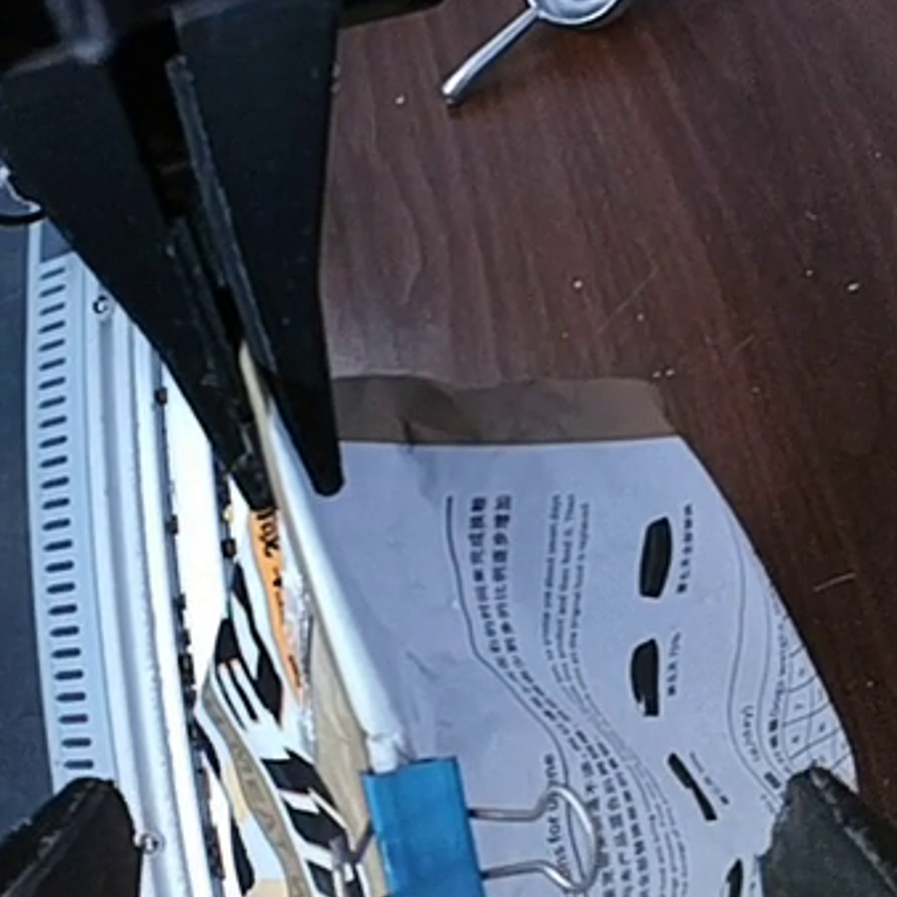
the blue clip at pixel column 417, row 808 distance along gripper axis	0.3 in
